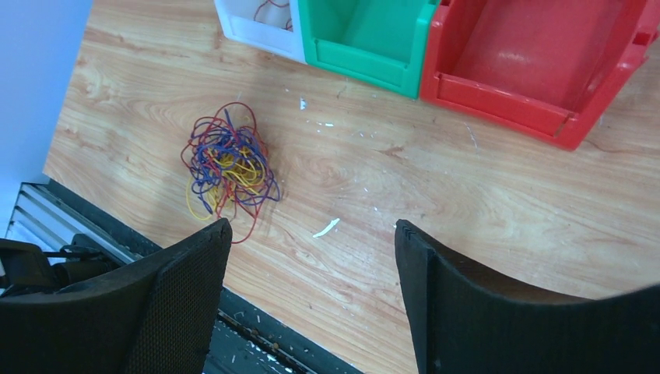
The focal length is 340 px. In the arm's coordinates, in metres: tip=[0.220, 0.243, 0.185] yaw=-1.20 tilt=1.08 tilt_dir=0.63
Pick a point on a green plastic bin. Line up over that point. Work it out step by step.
Green plastic bin: pixel (365, 35)
Going straight down, the gripper lands at: (402, 233)
Gap right in the image ≈ -0.029 m
Gap up in the image ≈ 0.199 m
Image right, in the arm's axes = (cos(yaw), sin(yaw)) = (cos(-1.20), sin(-1.20)) = (0.362, -0.932)
Image up, in the arm's axes = (-sin(yaw), cos(yaw)) = (0.932, 0.362)
Move = gap right × image right + gap up × image up = -0.029 × (0.362, -0.932) + 0.199 × (0.932, 0.362) = (0.175, 0.099) m
Target = tip + move = (0.220, 0.243) + (0.175, 0.099) = (0.395, 0.342) m
Distance to move = √(0.175² + 0.099²) = 0.201 m
Lined up already (within 0.02 m)? 0.201 ≥ 0.02, so no
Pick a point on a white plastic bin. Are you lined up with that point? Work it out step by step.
White plastic bin: pixel (265, 34)
Going straight down, the gripper lands at: (402, 233)
Gap right in the image ≈ -0.127 m
Gap up in the image ≈ 0.204 m
Image right, in the arm's axes = (cos(yaw), sin(yaw)) = (cos(-1.20), sin(-1.20)) = (0.362, -0.932)
Image up, in the arm's axes = (-sin(yaw), cos(yaw)) = (0.932, 0.362)
Move = gap right × image right + gap up × image up = -0.127 × (0.362, -0.932) + 0.204 × (0.932, 0.362) = (0.144, 0.192) m
Target = tip + move = (0.220, 0.243) + (0.144, 0.192) = (0.364, 0.435) m
Distance to move = √(0.144² + 0.192²) = 0.240 m
Lined up (within 0.02 m)? 0.240 ≥ 0.02, so no
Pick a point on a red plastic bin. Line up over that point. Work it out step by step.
Red plastic bin: pixel (532, 61)
Going straight down, the gripper lands at: (402, 233)
Gap right in the image ≈ 0.113 m
Gap up in the image ≈ 0.139 m
Image right, in the arm's axes = (cos(yaw), sin(yaw)) = (cos(-1.20), sin(-1.20)) = (0.362, -0.932)
Image up, in the arm's axes = (-sin(yaw), cos(yaw)) = (0.932, 0.362)
Move = gap right × image right + gap up × image up = 0.113 × (0.362, -0.932) + 0.139 × (0.932, 0.362) = (0.170, -0.055) m
Target = tip + move = (0.220, 0.243) + (0.170, -0.055) = (0.390, 0.188) m
Distance to move = √(0.170² + (-0.055)²) = 0.179 m
Lined up already (within 0.02 m)? 0.179 ≥ 0.02, so no
